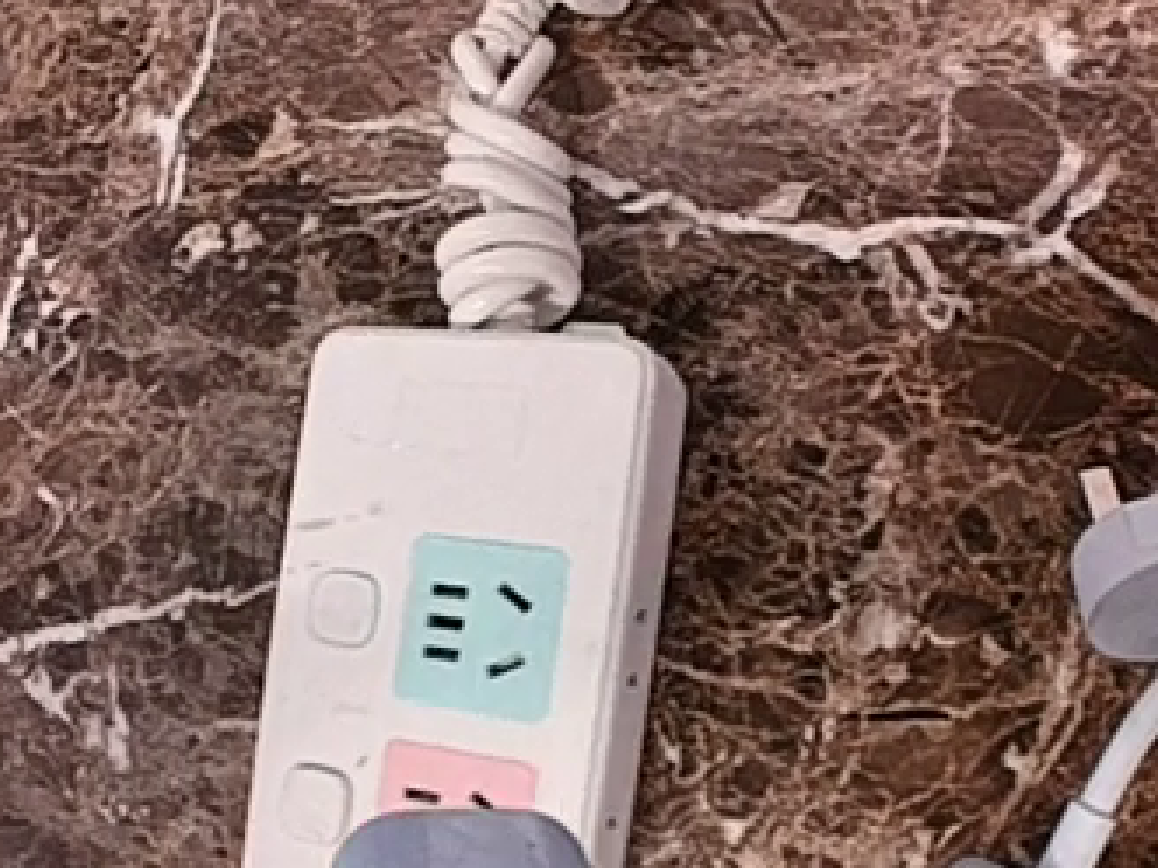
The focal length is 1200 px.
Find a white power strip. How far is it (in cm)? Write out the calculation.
Pixel: (484, 477)
Edges: (256, 744), (631, 796)
Size in pixels = √((631 - 256)² + (796 - 744)²) = 379 px
Actual size ≈ 8.1 cm
Distance = focal length × actual size / size in pixels = 1200 × 8.1 / 379 = 25.6 cm
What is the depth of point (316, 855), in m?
0.25
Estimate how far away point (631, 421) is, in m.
0.23
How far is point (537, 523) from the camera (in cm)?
23.7
